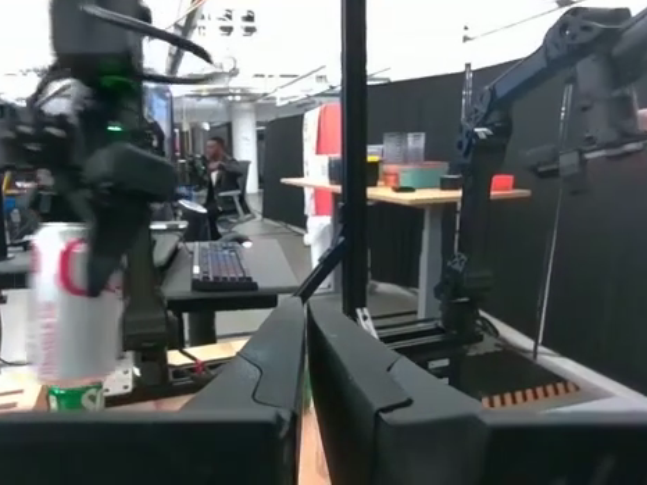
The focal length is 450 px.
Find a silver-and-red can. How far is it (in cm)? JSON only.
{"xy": [72, 350], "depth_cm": 33.7}
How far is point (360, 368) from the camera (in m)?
0.070
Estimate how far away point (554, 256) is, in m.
2.495
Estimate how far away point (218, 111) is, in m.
4.898
